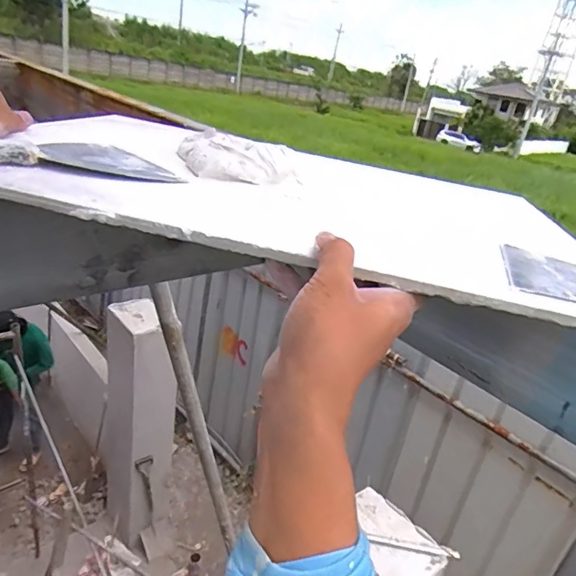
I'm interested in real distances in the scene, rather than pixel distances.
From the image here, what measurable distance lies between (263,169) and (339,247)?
0.634 feet

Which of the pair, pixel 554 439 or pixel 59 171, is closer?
pixel 59 171

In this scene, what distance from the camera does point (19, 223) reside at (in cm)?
43.8

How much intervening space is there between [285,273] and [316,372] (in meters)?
0.093

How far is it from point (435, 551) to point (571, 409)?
5.777 ft

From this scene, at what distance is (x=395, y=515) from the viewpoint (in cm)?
203.4

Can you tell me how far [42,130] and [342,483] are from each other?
54.5 cm

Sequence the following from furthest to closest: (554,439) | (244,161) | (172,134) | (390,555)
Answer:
(554,439) > (390,555) > (172,134) > (244,161)

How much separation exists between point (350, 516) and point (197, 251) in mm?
429

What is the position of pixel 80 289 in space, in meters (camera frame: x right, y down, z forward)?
(-0.231, 0.002, 0.531)

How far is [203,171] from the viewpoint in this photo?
446mm

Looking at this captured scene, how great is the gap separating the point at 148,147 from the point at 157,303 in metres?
0.605

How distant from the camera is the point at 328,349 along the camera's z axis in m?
0.256

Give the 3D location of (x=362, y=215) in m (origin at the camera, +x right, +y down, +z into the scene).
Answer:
(0.087, -0.085, 0.561)

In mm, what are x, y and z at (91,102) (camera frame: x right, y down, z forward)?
(-478, -452, 1159)

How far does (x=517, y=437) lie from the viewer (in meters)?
2.570

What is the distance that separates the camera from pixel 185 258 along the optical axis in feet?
2.014

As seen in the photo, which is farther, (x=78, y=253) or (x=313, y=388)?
(x=78, y=253)

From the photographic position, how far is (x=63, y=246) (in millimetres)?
489

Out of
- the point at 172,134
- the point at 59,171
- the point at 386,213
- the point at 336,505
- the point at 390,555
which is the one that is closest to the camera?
the point at 336,505

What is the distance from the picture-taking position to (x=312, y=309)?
10.41 inches

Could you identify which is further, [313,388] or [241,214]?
[241,214]

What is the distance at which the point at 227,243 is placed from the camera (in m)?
0.316
